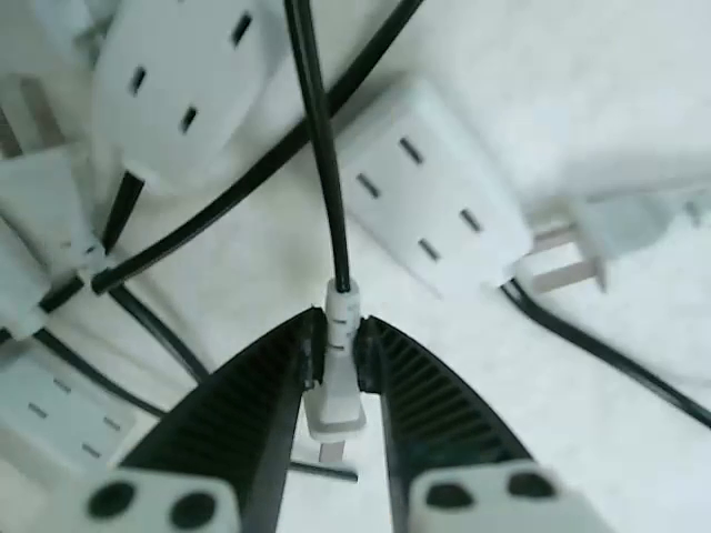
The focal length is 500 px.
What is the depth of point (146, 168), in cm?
12.0
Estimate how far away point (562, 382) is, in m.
0.172
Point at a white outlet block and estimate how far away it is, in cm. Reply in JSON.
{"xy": [423, 185], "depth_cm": 12.0}
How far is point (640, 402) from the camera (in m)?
0.176
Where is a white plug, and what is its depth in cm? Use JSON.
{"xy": [183, 67], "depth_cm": 10.5}
